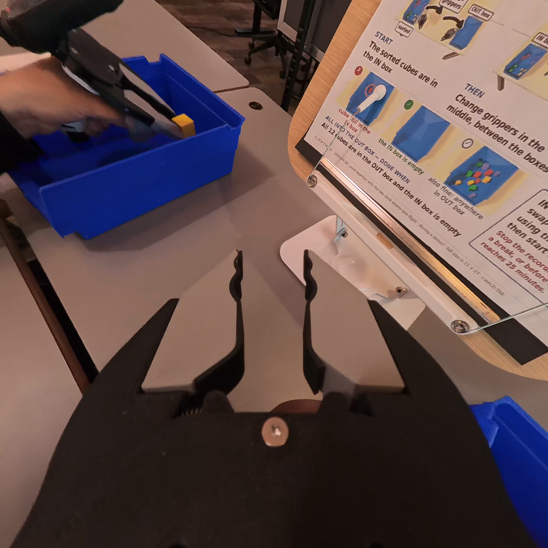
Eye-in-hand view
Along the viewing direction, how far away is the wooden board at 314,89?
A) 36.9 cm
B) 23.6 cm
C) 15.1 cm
B
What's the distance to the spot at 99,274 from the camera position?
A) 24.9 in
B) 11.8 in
B
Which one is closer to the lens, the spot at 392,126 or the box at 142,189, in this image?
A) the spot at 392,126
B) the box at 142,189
A
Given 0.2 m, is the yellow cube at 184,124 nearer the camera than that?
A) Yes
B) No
B
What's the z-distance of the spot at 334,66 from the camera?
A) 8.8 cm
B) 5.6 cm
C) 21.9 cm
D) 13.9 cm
C
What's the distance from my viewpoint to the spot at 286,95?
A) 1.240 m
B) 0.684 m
B
